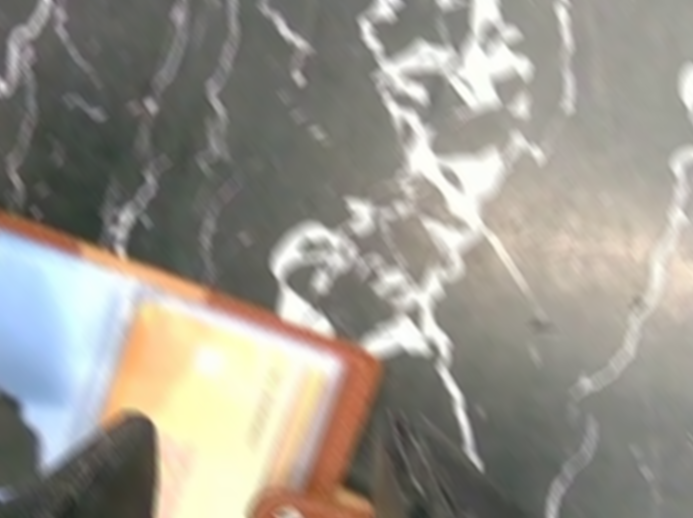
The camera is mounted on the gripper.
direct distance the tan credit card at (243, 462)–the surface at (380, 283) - 67 millimeters
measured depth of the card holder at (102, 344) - 279 millimeters
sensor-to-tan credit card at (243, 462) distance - 268 millimeters
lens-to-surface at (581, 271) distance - 270 millimeters
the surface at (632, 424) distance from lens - 264 millimeters
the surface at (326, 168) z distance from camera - 284 millimeters
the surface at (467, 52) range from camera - 281 millimeters
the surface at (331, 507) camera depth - 252 millimeters
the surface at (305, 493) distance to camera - 266 millimeters
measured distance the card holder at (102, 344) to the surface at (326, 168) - 87 millimeters
